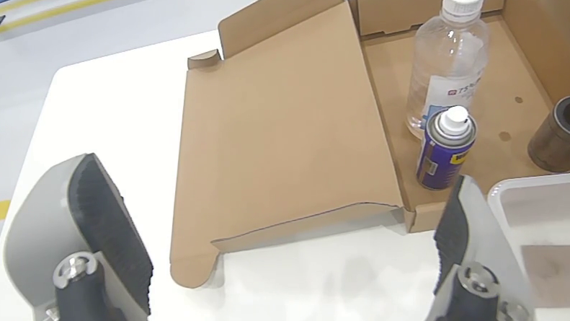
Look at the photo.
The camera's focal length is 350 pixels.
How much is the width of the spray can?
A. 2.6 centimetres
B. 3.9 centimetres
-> B
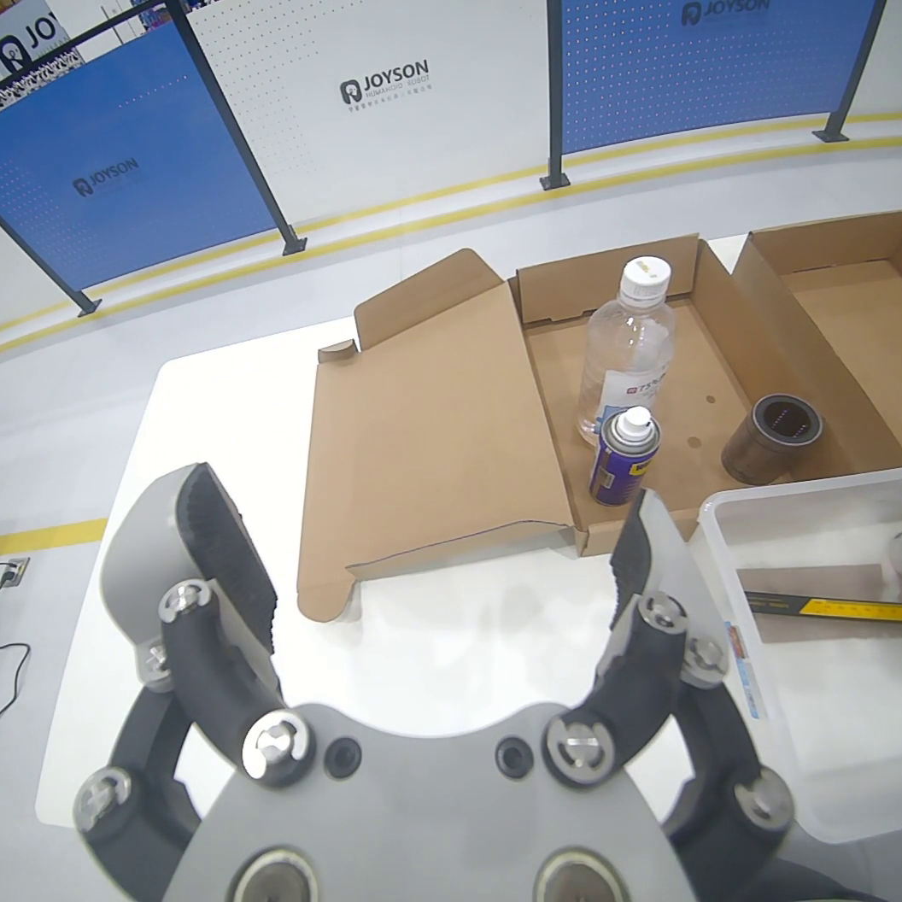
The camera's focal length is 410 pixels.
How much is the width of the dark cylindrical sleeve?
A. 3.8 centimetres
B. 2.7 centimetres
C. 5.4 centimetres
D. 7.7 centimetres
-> C
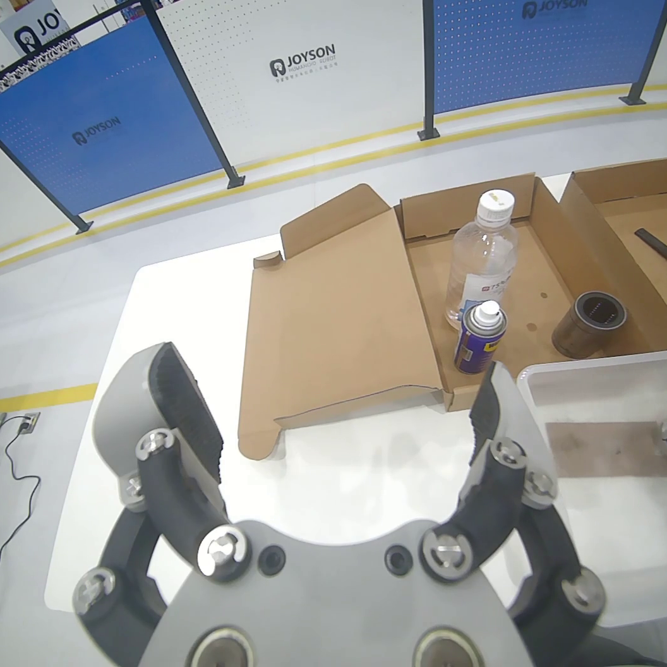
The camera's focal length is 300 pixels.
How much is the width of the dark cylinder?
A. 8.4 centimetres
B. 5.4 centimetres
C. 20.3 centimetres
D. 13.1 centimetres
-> B
